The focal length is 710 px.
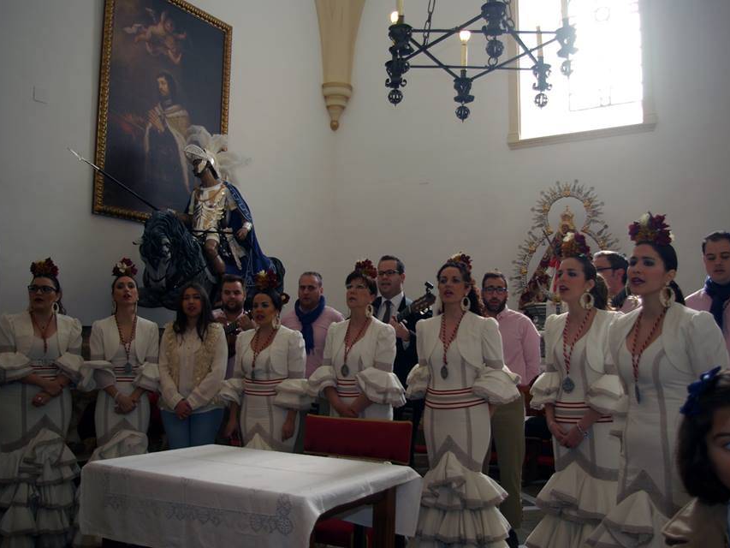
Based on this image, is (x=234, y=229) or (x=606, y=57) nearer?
(x=234, y=229)

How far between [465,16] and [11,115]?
6.54m

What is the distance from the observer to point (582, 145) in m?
9.55

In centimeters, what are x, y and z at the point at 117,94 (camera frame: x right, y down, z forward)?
(-275, -199, 800)

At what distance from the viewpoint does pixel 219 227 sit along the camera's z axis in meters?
8.11

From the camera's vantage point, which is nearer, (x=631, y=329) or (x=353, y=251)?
(x=631, y=329)

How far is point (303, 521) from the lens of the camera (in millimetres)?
2551

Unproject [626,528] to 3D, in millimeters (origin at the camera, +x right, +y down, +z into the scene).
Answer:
(1185, 1152, 3211)

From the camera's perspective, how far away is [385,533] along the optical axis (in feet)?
10.1

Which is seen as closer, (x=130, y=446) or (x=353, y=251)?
(x=130, y=446)

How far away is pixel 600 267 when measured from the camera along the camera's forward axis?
205 inches

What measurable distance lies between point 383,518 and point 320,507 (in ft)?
1.74

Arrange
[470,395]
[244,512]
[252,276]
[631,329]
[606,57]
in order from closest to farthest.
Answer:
[244,512]
[631,329]
[470,395]
[252,276]
[606,57]

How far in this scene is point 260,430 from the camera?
15.8 feet

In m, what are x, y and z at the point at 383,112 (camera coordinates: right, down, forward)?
(0.30, -2.52, 11.16)

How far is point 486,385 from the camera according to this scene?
417 centimetres

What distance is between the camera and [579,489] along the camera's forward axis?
381cm

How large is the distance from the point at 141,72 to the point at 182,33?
37.4 inches

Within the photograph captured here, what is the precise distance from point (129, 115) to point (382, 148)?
13.8 ft

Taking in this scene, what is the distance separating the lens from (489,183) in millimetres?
10187

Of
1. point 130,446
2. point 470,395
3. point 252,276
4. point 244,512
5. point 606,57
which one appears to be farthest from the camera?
point 606,57

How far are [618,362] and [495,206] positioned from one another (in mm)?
6735

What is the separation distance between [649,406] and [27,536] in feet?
13.4
